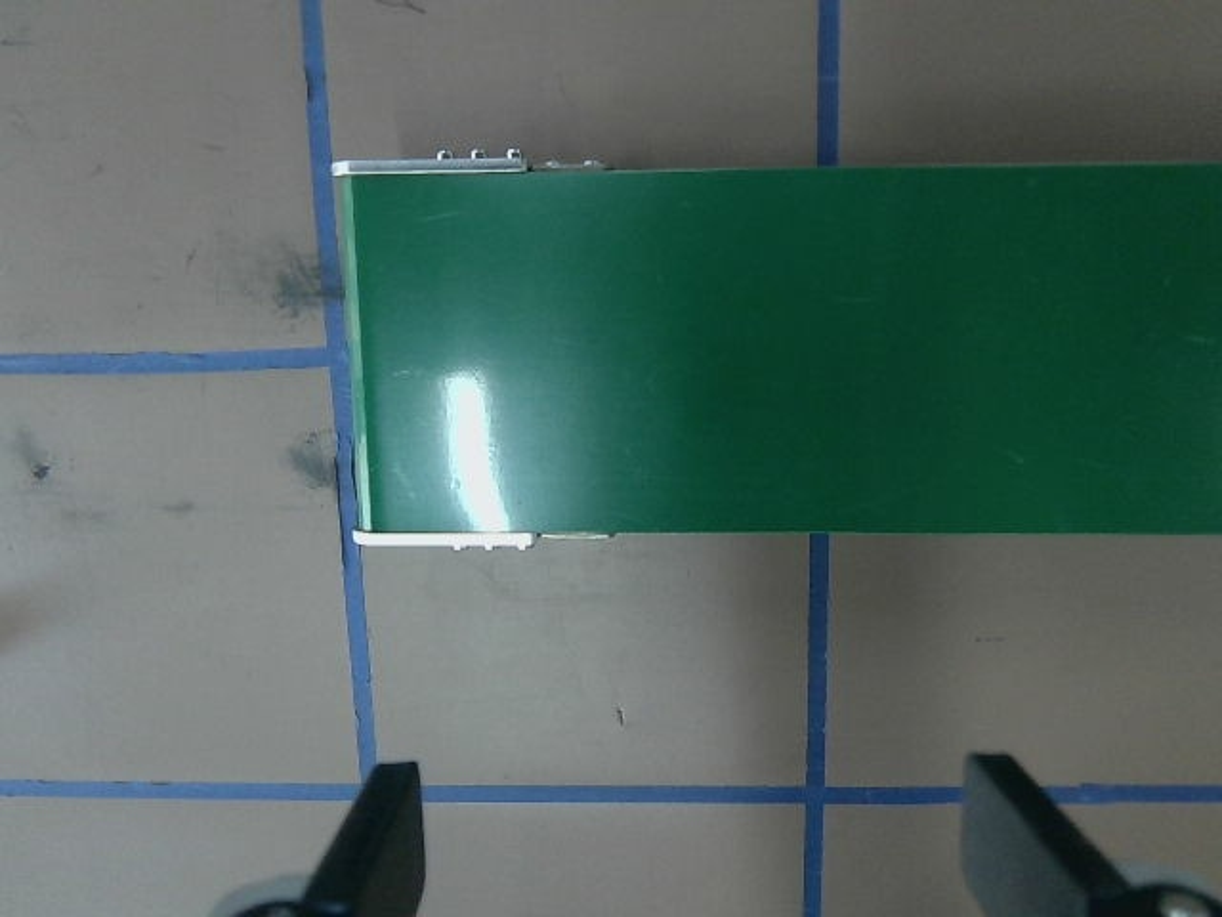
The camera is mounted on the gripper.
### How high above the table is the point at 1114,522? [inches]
It's 2.8 inches up.

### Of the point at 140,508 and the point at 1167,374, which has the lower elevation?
The point at 140,508 is lower.

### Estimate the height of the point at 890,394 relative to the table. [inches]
It's 2.7 inches up.

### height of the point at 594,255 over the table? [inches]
It's 2.7 inches up.

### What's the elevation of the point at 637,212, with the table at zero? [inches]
It's 2.7 inches up.

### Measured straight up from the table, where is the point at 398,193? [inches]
Its height is 2.8 inches.

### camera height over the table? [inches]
The camera is at 17.4 inches.

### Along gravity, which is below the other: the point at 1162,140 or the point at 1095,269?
It's the point at 1162,140.

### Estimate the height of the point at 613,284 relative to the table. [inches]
Its height is 2.7 inches.

